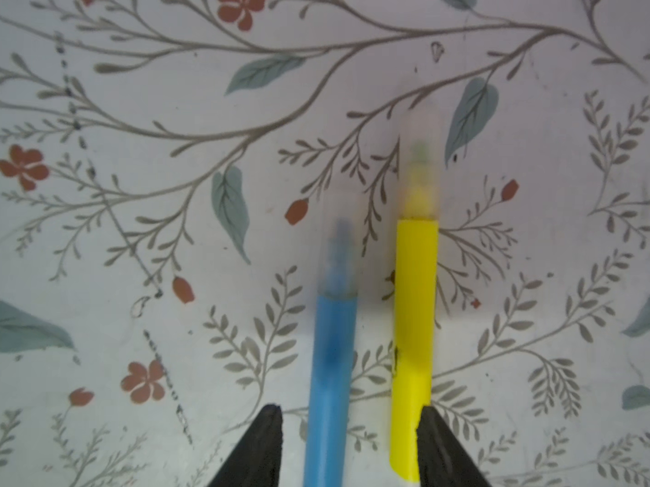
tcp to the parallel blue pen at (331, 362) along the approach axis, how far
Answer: In the pointing direction, the distance still to close between the jaws and the parallel blue pen at (331, 362) is 2.1 cm.
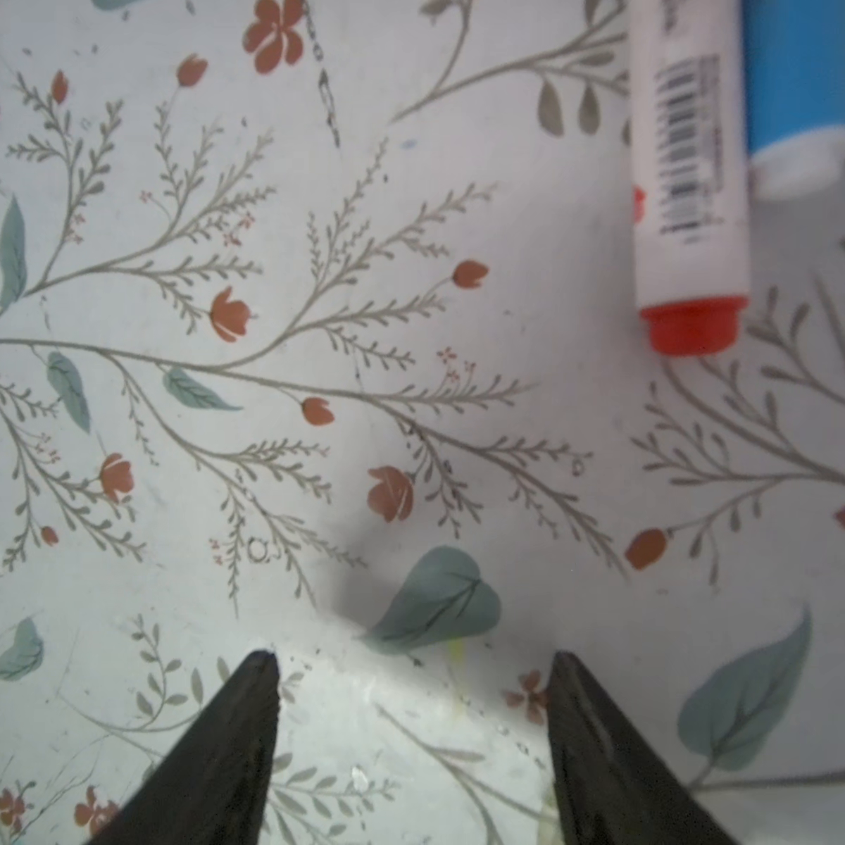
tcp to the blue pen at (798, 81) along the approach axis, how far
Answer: In the pointing direction, the distance still to close between the jaws and the blue pen at (798, 81) is 2.0 cm.
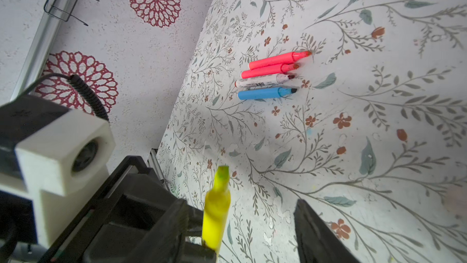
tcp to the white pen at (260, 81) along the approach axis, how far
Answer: In the pointing direction, the distance still to close between the jaws and the white pen at (260, 81) is 20.9 cm.
